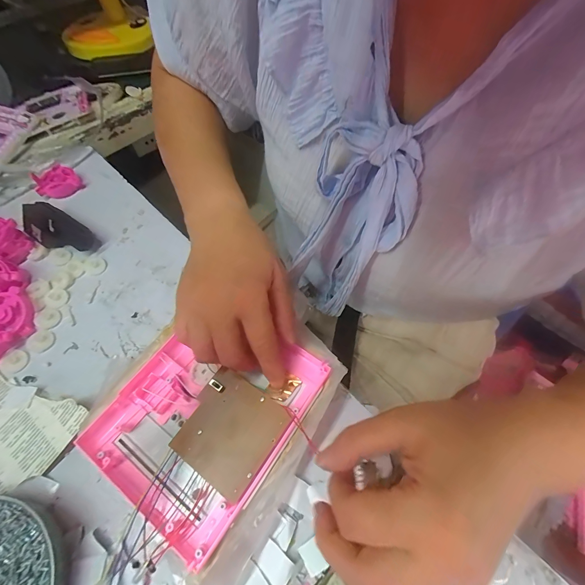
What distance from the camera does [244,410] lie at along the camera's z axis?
0.248m

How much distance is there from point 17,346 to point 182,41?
33.9 cm

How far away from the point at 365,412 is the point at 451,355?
153mm

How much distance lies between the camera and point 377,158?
19.5 cm

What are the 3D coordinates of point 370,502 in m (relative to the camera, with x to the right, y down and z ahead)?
(0.038, 0.104, 0.152)

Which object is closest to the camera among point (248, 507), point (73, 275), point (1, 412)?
point (248, 507)

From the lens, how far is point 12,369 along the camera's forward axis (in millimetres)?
307

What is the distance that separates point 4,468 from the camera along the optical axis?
264 millimetres

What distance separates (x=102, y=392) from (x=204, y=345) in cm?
12.0

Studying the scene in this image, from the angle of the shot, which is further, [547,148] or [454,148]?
[454,148]

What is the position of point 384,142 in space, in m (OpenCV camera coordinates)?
(0.057, -0.093, 0.190)

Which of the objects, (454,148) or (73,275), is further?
(73,275)

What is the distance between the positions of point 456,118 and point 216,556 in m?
0.311

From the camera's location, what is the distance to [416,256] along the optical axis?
0.222 m

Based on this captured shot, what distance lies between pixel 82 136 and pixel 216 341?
0.465 m

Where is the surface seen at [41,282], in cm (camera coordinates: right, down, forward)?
(-29.0, -1.2, 35.5)

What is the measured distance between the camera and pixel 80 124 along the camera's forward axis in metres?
0.484

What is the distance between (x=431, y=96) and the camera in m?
0.180

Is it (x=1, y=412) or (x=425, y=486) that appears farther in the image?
(x=1, y=412)

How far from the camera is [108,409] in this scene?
0.248 m

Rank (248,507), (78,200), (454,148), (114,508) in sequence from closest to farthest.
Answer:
(454,148) → (248,507) → (114,508) → (78,200)

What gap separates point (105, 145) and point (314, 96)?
43.8 centimetres

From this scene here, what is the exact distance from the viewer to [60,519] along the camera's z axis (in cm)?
24.7
